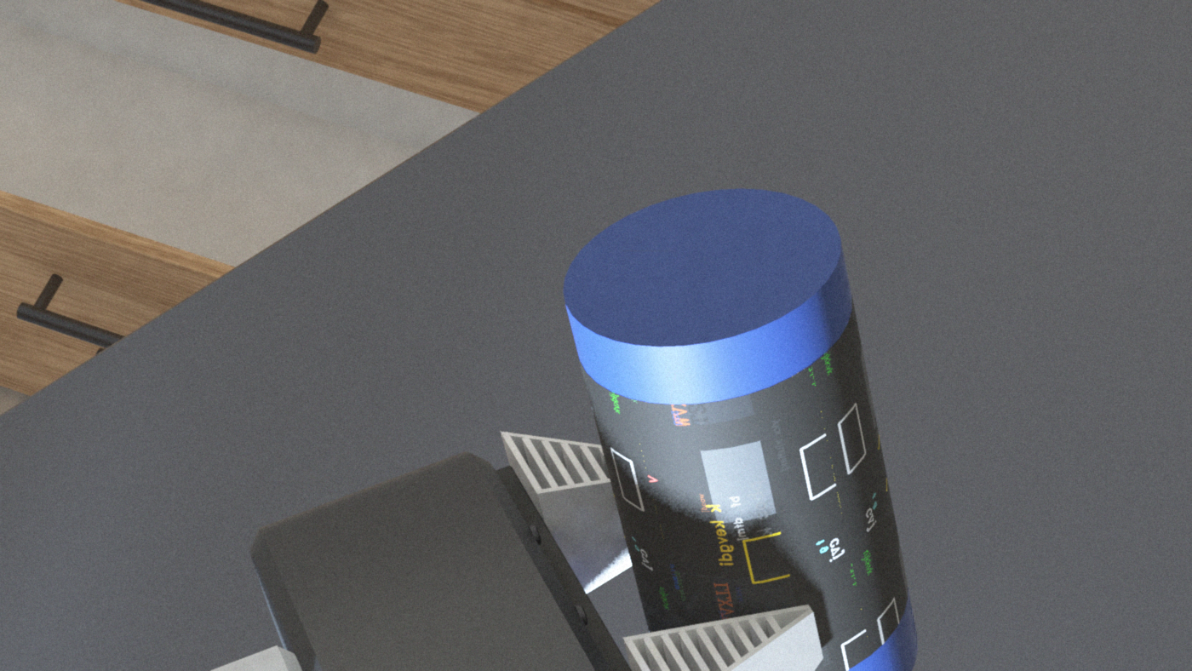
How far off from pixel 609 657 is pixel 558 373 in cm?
47.9

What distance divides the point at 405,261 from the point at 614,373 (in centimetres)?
53.4

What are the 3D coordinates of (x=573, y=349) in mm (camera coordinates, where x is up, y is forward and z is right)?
(-5, 1147, -9)

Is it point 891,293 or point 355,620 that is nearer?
point 355,620

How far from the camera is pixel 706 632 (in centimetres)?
66.3

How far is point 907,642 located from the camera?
0.700 meters

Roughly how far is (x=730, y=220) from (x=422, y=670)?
0.120 meters

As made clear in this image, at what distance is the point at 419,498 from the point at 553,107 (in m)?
0.519

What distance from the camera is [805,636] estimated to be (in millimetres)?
668

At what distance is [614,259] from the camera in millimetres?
665

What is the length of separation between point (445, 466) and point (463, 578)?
0.046 meters

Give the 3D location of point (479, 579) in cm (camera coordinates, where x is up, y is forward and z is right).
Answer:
(-5.5, 67.8, -2.6)

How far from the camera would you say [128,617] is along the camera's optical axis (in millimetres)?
1090

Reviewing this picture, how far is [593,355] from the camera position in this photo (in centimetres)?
64.8

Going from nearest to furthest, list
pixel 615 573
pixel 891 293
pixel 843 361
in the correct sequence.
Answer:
pixel 843 361
pixel 615 573
pixel 891 293

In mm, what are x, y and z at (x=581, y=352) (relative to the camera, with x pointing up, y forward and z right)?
(-4, 655, -3)

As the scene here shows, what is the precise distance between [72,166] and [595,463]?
134.4 centimetres

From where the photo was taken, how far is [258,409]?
3.731 ft

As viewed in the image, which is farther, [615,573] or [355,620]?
[615,573]

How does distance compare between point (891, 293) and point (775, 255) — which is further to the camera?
point (891, 293)

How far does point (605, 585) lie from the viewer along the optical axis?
1.092 metres

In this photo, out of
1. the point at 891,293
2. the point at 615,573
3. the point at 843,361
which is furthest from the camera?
the point at 891,293

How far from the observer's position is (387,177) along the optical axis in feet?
3.918
